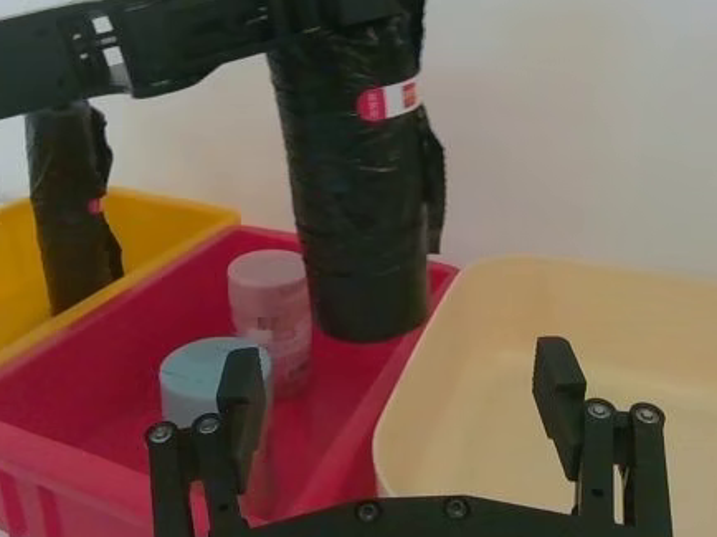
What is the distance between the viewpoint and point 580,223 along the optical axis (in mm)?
475

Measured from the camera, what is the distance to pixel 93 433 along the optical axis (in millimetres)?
375

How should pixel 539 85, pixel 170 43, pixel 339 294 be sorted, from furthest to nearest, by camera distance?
pixel 539 85 → pixel 339 294 → pixel 170 43

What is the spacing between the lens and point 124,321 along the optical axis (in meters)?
0.38

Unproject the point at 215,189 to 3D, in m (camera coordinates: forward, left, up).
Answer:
(0.590, 0.129, 0.072)

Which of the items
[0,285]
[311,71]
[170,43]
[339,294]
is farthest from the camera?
[0,285]

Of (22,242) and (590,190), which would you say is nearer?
(590,190)

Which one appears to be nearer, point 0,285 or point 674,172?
point 674,172

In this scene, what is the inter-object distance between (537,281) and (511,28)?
175 millimetres

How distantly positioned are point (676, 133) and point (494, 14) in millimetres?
147

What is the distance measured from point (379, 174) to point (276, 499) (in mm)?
201

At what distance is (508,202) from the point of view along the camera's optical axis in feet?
1.61

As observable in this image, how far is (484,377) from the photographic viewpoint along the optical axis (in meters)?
0.43

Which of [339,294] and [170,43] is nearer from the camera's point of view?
[170,43]

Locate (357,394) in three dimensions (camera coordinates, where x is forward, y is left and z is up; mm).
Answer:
(416, 0, -79)

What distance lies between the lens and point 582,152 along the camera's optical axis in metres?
0.45

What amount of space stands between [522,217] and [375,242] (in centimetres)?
29.9

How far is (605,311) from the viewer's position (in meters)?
0.42

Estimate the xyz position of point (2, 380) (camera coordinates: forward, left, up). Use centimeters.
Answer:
(31.2, 16.7, -5.3)

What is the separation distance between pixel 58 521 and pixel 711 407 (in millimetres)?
372

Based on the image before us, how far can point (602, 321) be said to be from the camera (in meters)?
0.42

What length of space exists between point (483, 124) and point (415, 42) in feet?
0.95

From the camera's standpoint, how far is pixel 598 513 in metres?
0.13
